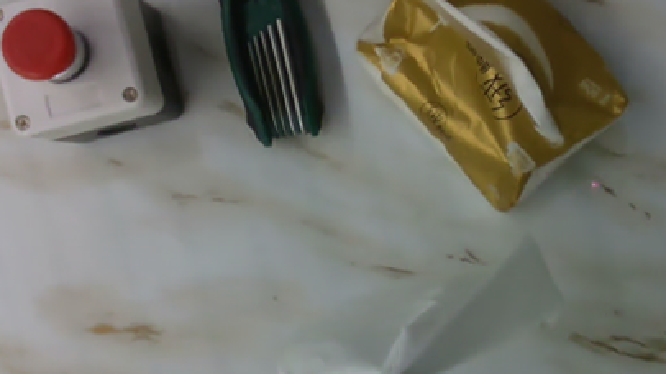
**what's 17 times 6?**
17 times 6 is 102.

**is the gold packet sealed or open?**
it looks open, with something white poking out of the top.

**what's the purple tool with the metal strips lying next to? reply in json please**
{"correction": "the tool with the metal strips is dark green, not purple", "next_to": "a gold package and a box with a round button"}

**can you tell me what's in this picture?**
a marble-look surface with a red push button on a grey box, a dark green tool with metal strips, a gold packet and a thin whitish sheet at the bottom.

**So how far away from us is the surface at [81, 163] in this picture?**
46.6 cm.

